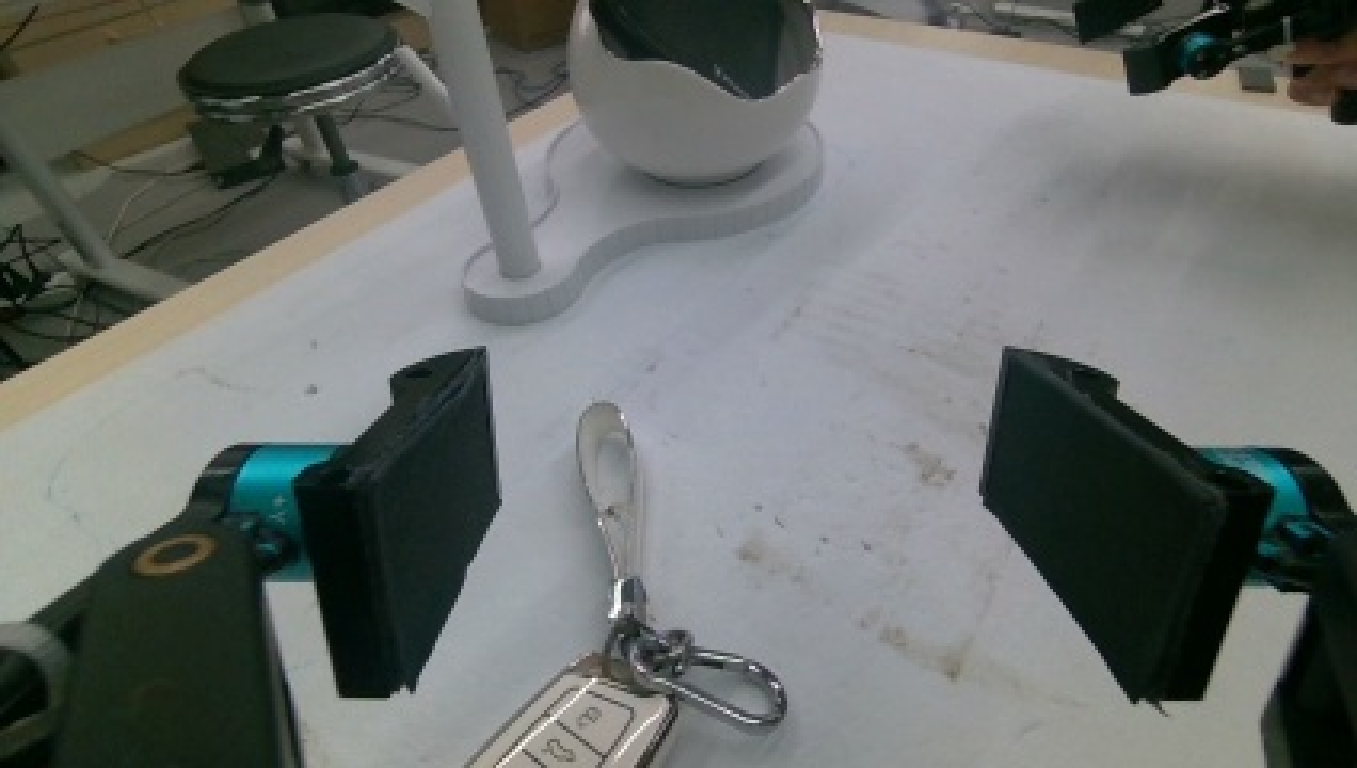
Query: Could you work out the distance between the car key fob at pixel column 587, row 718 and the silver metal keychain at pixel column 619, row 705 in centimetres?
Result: approx. 0.9 cm
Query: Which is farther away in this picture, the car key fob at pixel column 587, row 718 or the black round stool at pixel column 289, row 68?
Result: the black round stool
